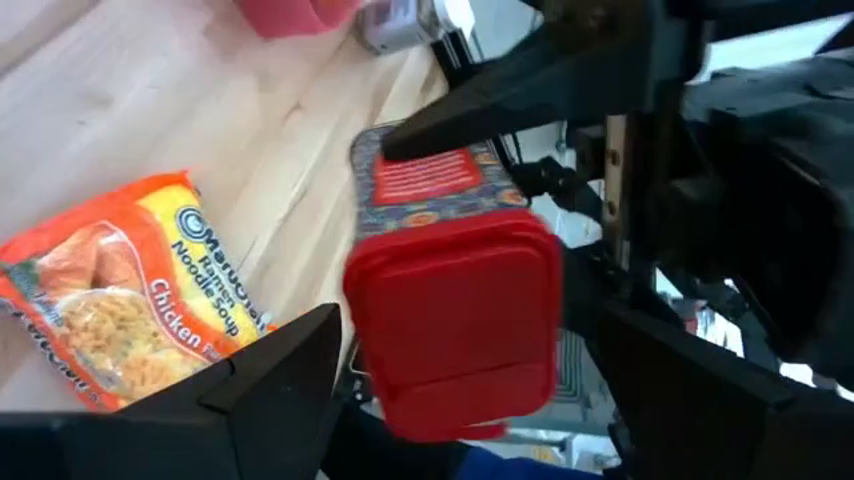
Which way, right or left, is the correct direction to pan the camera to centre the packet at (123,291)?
Left.
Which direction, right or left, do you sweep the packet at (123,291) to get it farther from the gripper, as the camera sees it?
Left.
